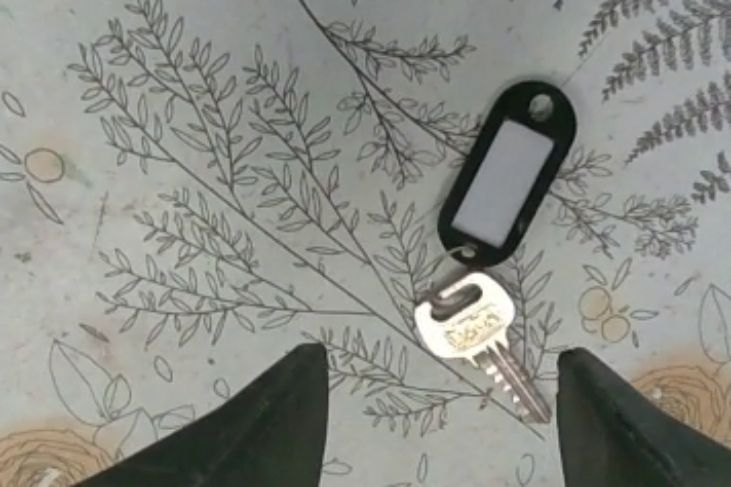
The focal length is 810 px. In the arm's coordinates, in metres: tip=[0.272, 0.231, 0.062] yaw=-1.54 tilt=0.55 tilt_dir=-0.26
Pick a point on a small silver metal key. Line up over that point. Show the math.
Small silver metal key: at (471, 333)
Going straight down, the gripper lands at: (403, 261)
Gap right in the image ~ 0.017 m
Gap up in the image ~ -0.021 m
Image right, in the arm's axes = (cos(yaw), sin(yaw)) = (cos(-1.54), sin(-1.54)) = (0.031, -1.000)
Image up, in the arm's axes = (-sin(yaw), cos(yaw)) = (1.000, 0.031)
Move = gap right * image right + gap up * image up = 0.017 * (0.031, -1.000) + (-0.021) * (1.000, 0.031) = (-0.020, -0.018) m
Goal = tip + move = (0.272, 0.231) + (-0.020, -0.018) = (0.252, 0.213) m
Length of the move = sqrt((-0.020)**2 + (-0.018)**2) = 0.027 m
Lined up already (within 0.02 m)? 0.027 >= 0.02, so no
